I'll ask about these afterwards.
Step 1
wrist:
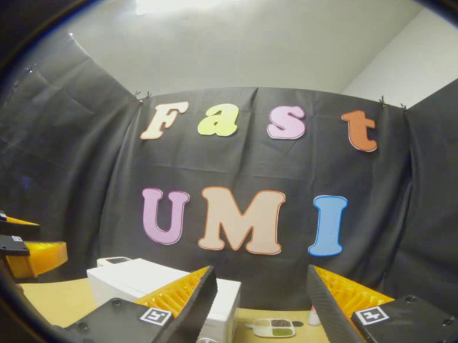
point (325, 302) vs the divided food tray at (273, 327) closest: Point (325, 302).
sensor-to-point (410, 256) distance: 41.4cm.
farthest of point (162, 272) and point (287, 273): Point (287, 273).
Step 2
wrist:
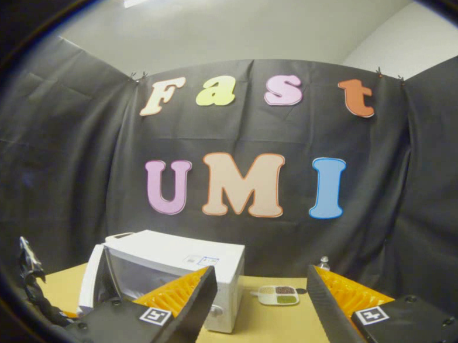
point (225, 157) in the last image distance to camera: 87.5cm.
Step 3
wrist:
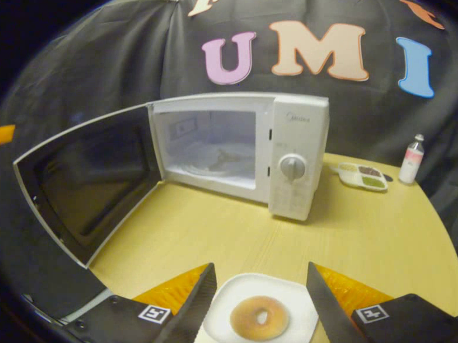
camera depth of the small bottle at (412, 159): 37.4cm.
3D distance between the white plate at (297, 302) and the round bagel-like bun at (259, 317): 6.3cm.
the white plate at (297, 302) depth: 18.8cm.
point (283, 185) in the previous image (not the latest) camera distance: 78.3cm.
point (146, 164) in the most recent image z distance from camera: 48.0cm.
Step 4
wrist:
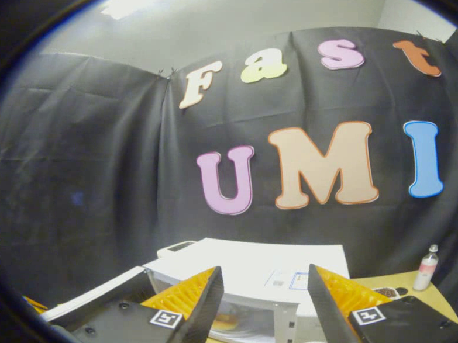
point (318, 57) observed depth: 60.0cm.
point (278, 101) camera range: 69.1cm.
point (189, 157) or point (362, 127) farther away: Point (189, 157).
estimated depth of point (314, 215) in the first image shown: 71.0cm.
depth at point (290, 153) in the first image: 83.2cm.
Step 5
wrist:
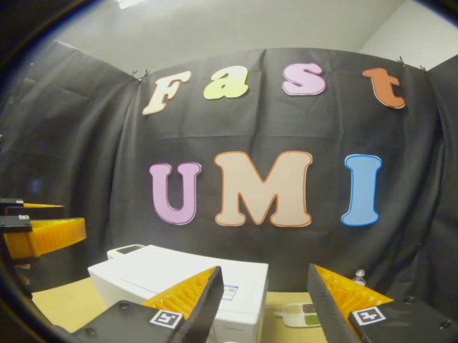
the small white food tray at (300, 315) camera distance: 40.6cm.
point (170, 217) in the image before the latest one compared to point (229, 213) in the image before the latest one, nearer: Point (229, 213) in the image before the latest one.
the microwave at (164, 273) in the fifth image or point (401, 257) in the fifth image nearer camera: The microwave at (164, 273) in the fifth image.
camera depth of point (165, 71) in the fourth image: 110.2cm.
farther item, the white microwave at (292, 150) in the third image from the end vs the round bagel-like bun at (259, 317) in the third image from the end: The white microwave.
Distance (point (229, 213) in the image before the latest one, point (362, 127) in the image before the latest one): 65.0cm.
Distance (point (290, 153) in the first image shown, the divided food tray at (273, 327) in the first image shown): 86.4cm.
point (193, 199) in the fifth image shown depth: 78.5cm.
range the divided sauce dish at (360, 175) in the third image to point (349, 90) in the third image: 36.8cm.
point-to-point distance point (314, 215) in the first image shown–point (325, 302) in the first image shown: 71.4cm.
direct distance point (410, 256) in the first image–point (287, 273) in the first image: 56.5cm.
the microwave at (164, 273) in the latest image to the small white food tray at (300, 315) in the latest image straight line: 46.6cm.
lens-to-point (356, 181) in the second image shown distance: 69.2cm.
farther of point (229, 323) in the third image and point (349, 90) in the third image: Point (349, 90) in the third image.
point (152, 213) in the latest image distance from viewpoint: 85.2cm.
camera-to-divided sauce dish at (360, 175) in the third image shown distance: 46.6cm.
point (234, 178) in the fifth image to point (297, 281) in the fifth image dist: 54.5cm.
